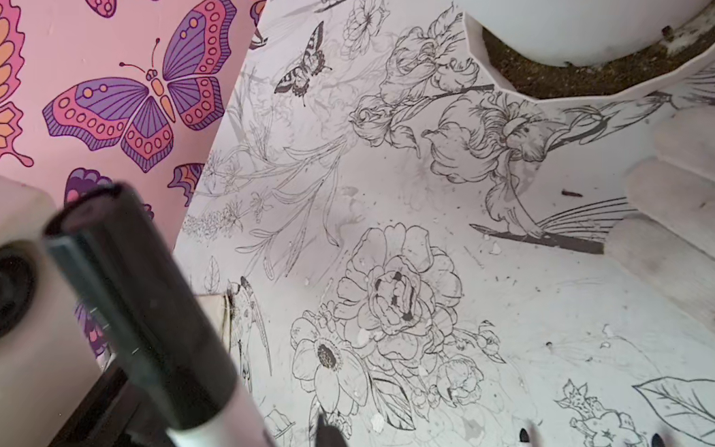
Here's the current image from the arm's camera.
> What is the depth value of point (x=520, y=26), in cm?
Looking through the camera, point (x=520, y=26) is about 26.8 cm away.
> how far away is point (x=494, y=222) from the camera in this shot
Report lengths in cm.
Along the camera's viewing axis, point (x=494, y=222) is 32.4 cm out.
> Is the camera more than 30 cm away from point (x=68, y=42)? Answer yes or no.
yes
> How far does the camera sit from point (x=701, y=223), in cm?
Seen from the camera, point (x=701, y=223) lies at a depth of 24.8 cm.
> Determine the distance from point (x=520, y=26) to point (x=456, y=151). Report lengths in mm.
The direct distance between point (x=520, y=26) and point (x=456, y=151) works out to 101 mm.
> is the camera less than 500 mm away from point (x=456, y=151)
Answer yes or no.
yes
